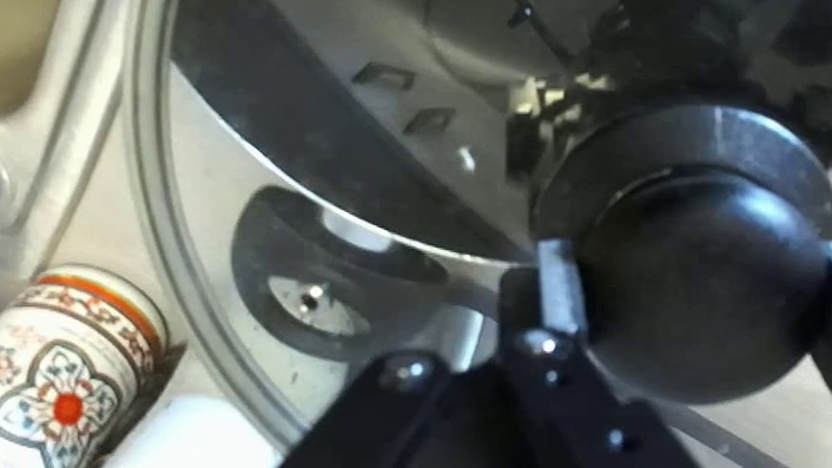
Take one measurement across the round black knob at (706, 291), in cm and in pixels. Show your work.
Physical size ~ 4.3 cm
Edges: (692, 173), (719, 401)
Size in pixels = sqrt((719 - 692)**2 + (401 - 173)**2) = 230 px
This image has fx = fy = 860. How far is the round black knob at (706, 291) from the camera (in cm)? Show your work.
Depth = focal length * physical size / size in pixels = 860 * 4.3 / 230 = 16.1 cm
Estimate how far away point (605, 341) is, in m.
0.16
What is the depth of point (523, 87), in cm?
21.2
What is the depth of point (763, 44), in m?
0.20
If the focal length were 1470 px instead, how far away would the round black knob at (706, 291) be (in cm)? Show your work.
Depth = focal length * physical size / size in pixels = 1470 * 4.3 / 230 = 27.5 cm
